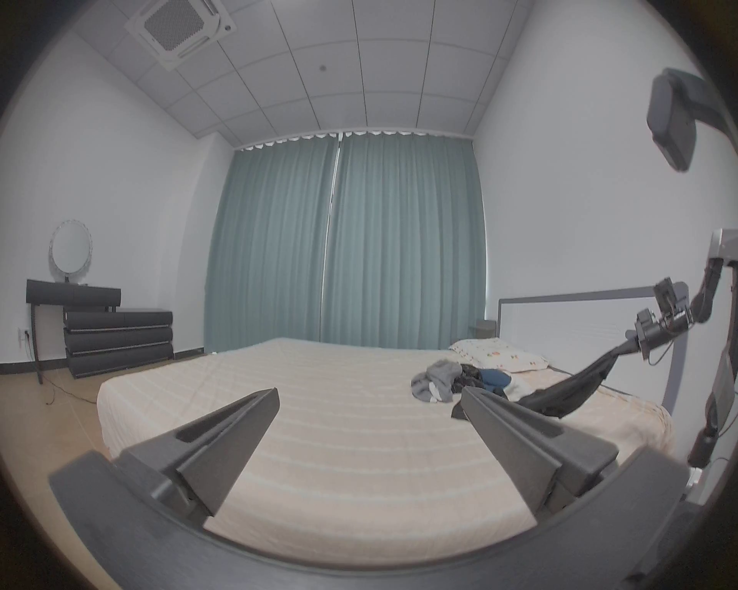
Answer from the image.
Input: Depth to point <185, 337>, please.
A) 286 cm B) 447 cm C) 183 cm D) 699 cm
Output: C
Input: Give an estimate of the distance between point <185, 337> and point <248, 249>.
A) 32 cm B) 132 cm C) 65 cm
Output: B
Input: How far back from the lens is point <386, 134>?
A) 104 cm B) 207 cm C) 412 cm
Output: B
Input: Estimate how far from the lens point <321, 201> is.
A) 207 cm B) 52 cm C) 104 cm
Output: A
Input: Kindly provide the distance between point <321, 201> and point <338, 116>.
A) 110 cm B) 51 cm
Output: A
